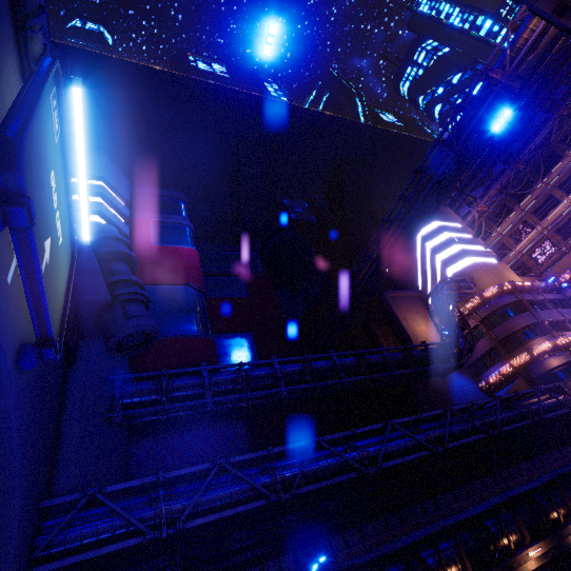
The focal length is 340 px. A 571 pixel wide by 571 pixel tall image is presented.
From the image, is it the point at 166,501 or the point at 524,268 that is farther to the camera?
the point at 524,268

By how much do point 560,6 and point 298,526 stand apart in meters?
22.7

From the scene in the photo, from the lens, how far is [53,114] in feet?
30.9

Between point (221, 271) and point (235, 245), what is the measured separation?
5752mm

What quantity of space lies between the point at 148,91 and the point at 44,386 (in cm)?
6000

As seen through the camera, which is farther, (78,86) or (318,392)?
(318,392)

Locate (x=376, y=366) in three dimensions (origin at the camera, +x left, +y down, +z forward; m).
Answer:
(-7.44, 6.49, 27.90)

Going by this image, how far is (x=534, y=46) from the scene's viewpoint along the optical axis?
20583 mm

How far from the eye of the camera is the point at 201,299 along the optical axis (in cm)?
2937

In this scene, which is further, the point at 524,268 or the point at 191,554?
the point at 524,268

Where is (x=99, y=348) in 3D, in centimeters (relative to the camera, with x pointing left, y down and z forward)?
(1105, 366, 2037)

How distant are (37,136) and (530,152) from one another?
6085 centimetres

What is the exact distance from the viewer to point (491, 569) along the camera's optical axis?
1818cm

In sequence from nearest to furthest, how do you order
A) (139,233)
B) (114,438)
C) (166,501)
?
(166,501), (114,438), (139,233)

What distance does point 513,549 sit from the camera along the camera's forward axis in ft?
63.4

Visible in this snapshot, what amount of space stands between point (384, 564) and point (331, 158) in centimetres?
7389

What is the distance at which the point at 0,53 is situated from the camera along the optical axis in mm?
7169

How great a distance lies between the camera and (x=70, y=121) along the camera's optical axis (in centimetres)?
5594

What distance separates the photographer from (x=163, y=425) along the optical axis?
69.7 ft

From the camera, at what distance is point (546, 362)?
34505 millimetres

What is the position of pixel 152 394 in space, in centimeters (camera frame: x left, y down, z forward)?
(791, 641, 2048)

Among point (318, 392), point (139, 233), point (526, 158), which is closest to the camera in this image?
point (318, 392)

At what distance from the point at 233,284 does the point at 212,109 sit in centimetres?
3943
